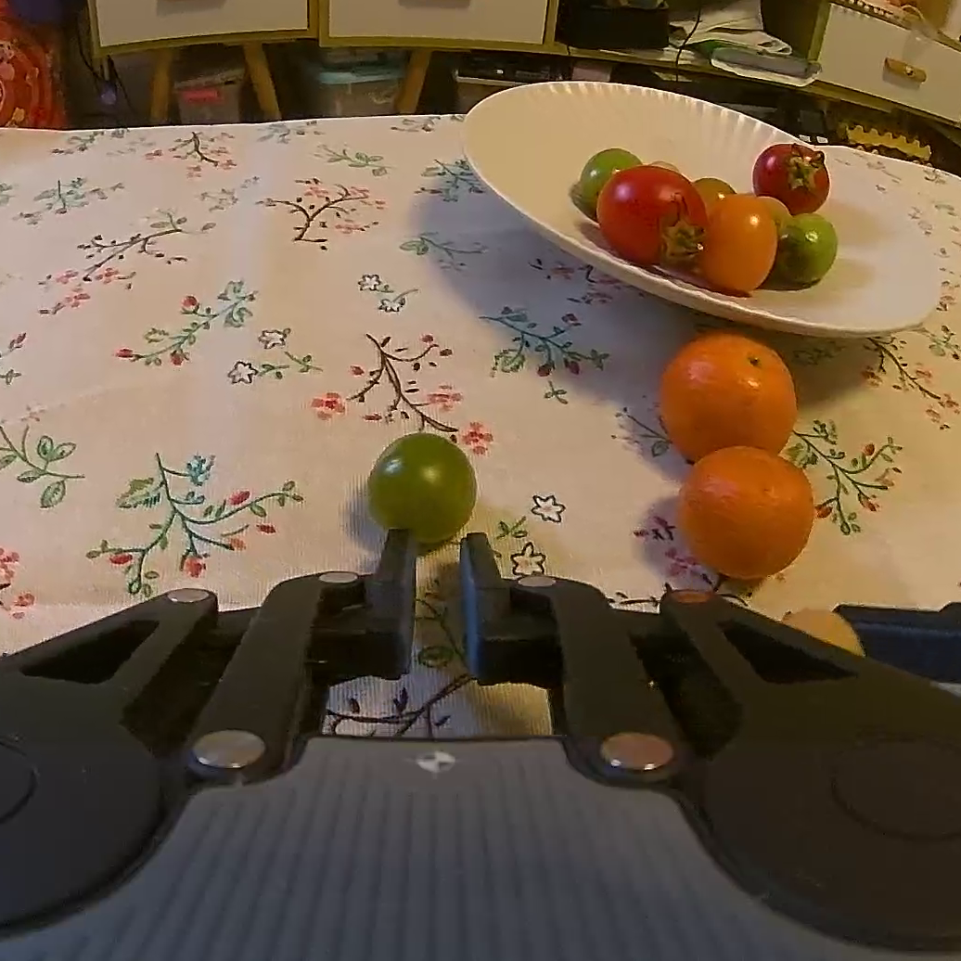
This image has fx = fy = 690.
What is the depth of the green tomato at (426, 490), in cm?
16.0
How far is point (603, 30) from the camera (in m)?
1.039
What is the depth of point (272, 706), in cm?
6.7
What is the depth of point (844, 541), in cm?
17.8
